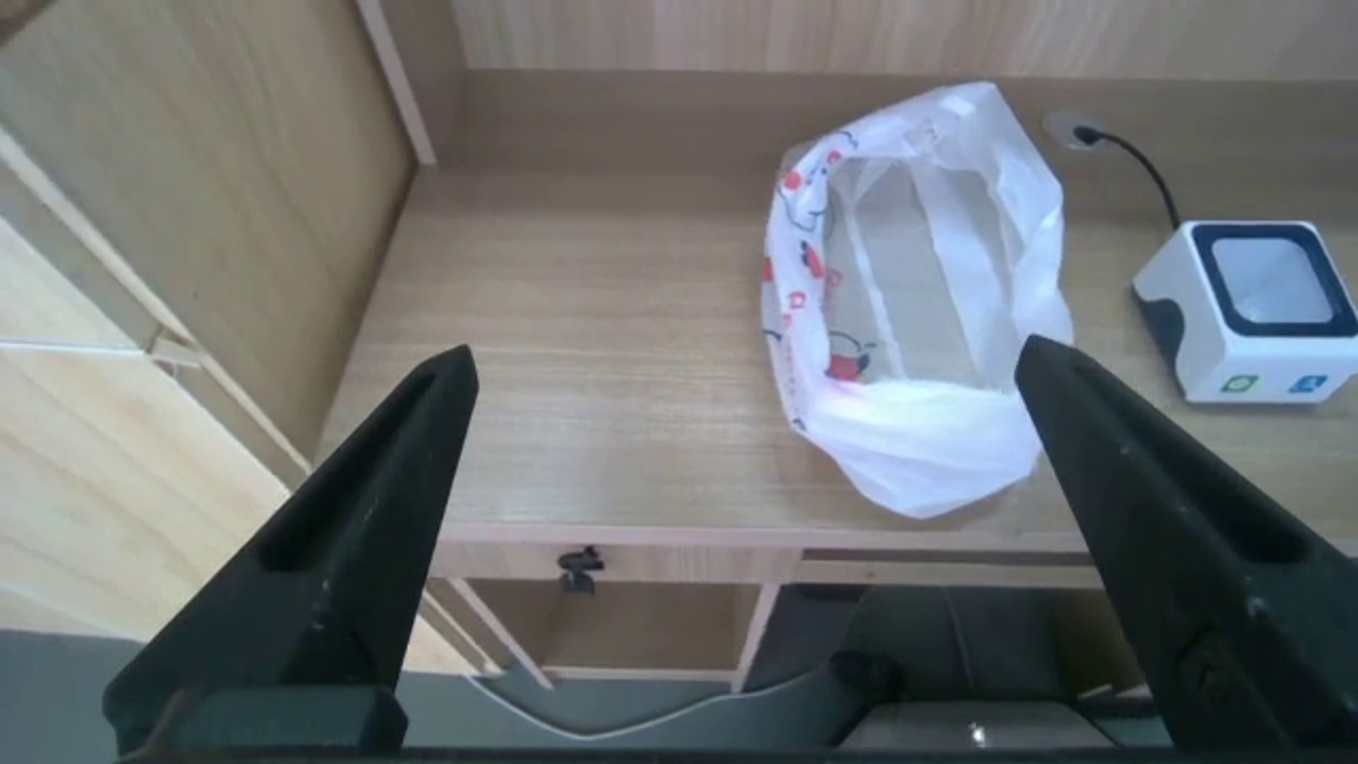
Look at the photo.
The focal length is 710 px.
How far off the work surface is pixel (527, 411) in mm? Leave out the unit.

0

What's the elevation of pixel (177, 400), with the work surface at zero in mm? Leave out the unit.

62

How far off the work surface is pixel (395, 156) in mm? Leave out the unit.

22

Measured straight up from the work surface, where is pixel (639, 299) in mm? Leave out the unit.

0

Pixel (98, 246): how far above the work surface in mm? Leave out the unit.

164

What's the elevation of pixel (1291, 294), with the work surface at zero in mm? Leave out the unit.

59

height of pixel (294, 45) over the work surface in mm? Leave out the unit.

148

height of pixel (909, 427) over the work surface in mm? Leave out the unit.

78

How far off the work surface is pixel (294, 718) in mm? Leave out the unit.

327

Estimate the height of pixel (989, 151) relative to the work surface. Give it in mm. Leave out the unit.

56

